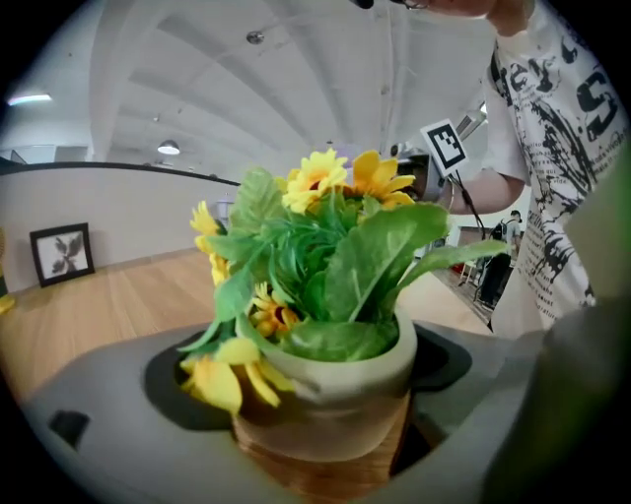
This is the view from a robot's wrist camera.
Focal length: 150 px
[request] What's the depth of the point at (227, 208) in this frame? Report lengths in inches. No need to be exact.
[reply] 18
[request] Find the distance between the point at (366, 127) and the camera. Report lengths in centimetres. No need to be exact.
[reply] 320
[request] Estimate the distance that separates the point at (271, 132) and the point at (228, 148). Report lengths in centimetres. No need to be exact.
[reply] 180
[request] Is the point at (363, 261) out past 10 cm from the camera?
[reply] no
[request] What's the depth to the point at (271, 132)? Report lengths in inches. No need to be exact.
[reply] 148
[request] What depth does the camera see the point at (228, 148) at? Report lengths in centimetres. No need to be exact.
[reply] 420
